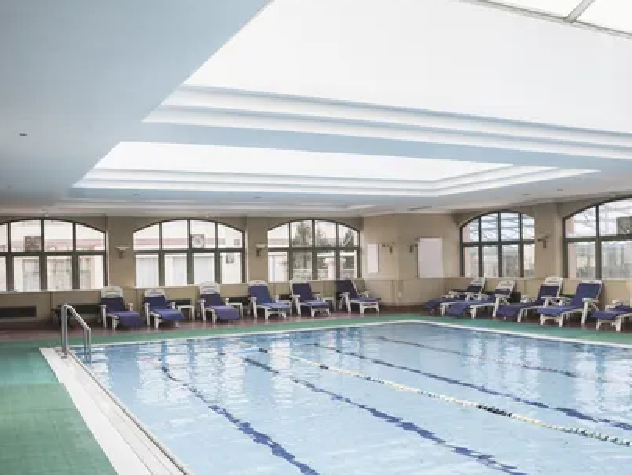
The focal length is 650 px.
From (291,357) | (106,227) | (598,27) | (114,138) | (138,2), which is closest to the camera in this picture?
(138,2)

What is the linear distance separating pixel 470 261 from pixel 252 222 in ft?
22.2

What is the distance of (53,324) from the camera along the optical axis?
51.5 ft

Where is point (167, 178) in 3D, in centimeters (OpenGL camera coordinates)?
(-272, 107, -1192)

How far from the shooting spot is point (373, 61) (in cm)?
731

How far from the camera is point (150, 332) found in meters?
14.1

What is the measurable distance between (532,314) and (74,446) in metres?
13.1

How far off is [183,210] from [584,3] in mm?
11386

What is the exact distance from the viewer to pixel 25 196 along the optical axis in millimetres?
12181

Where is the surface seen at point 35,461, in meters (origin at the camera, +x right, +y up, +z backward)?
(-2.18, -1.74, -4.93)

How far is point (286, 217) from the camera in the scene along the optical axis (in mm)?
19246

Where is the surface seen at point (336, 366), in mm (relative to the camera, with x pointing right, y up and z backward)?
(300, -1917, -9632)

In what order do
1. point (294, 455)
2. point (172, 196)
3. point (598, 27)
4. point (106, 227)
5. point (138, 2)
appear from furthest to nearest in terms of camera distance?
point (106, 227) → point (172, 196) → point (598, 27) → point (294, 455) → point (138, 2)

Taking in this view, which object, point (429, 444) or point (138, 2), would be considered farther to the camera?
point (429, 444)

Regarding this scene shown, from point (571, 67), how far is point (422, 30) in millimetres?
2261

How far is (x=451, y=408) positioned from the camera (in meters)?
6.99

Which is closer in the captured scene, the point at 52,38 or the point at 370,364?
the point at 52,38

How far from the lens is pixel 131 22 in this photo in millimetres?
3603

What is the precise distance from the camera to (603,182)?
1289cm

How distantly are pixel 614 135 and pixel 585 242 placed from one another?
788 cm

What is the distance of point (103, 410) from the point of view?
22.1 ft

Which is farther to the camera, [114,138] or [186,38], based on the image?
[114,138]

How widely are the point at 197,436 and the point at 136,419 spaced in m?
0.80
